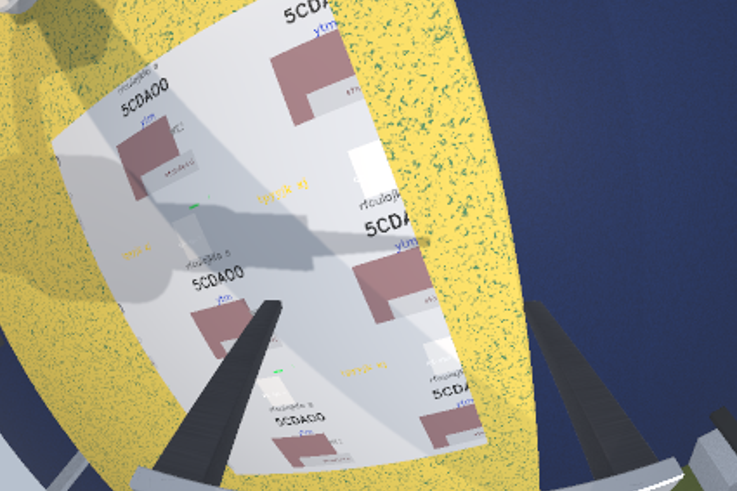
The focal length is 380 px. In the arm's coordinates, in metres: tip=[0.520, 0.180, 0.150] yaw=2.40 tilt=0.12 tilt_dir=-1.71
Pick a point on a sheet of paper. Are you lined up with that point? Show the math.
Sheet of paper: pixel (257, 216)
Spot straight below the gripper: (408, 249)
Error right in the image ~ -0.077 m
Error up in the image ~ 0.015 m
Image right, in the arm's axes = (cos(yaw), sin(yaw)) = (cos(2.40), sin(2.40)) = (-0.737, 0.675)
Image up, in the arm's axes = (-sin(yaw), cos(yaw)) = (-0.675, -0.737)
Move = error right * image right + error up * image up = -0.077 * (-0.737, 0.675) + 0.015 * (-0.675, -0.737) = (0.047, -0.063) m
New position = tip + move = (0.520, 0.180) + (0.047, -0.063) = (0.567, 0.117) m
Distance to move = sqrt(0.047**2 + (-0.063)**2) = 0.079 m
Lined up (within 0.02 m)? 0.079 >= 0.02, so no
